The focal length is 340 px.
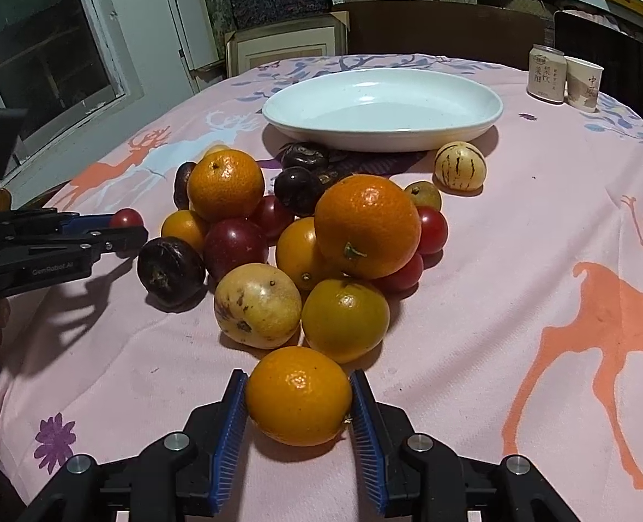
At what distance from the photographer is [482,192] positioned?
23.0 cm

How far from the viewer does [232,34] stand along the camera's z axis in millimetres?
1387

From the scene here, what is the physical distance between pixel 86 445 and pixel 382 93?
46.6 centimetres

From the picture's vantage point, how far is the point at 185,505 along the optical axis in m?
0.054

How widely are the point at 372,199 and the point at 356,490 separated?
108 mm

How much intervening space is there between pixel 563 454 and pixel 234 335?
0.513 ft

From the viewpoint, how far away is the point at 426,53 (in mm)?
1156

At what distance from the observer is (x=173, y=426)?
0.127m

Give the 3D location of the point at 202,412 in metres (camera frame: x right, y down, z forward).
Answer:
(-0.034, 0.043, 0.086)

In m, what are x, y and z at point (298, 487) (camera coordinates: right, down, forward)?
(-0.008, 0.084, 0.104)

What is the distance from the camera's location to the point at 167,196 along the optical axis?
29.0 cm

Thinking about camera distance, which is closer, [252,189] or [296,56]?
[252,189]

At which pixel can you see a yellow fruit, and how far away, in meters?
[258, 313], 0.138 meters

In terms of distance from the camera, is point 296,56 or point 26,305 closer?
point 26,305

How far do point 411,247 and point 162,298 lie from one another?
14.0cm

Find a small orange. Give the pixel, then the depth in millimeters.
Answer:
[299, 396], 97 millimeters

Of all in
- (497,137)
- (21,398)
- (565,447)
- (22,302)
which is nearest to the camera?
(565,447)

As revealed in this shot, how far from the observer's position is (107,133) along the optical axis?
1126mm

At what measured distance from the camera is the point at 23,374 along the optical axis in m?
0.149
